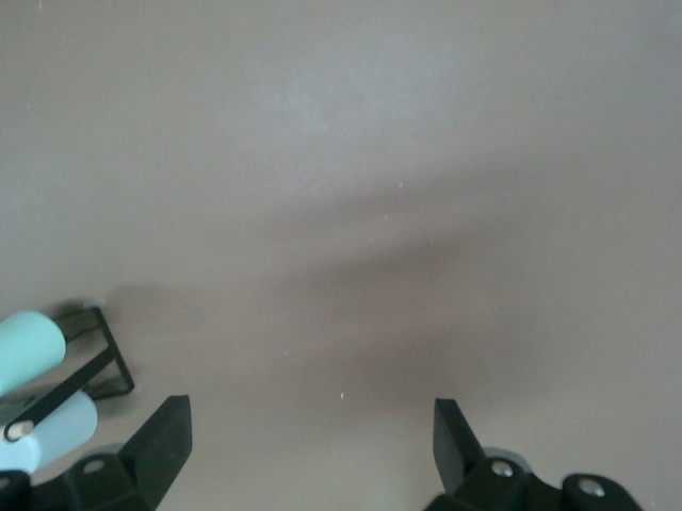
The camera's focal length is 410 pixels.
**Question:** Does the gap between the lens and point (433, 159) exceed 70 centimetres? True or false?
**Answer:** False.

**Question:** Guess how far point (313, 274) is from the lens. Answer in centimetres. Tell me briefly.
**Answer:** Point (313, 274) has a depth from the camera of 52.7 centimetres.

**Question:** Work out how much farther point (110, 373) lies from the camera than point (231, 39) does. Answer in centimetres. Tell me briefly.
**Answer:** Relative to the camera, point (110, 373) is deeper than point (231, 39) by 10.8 centimetres.

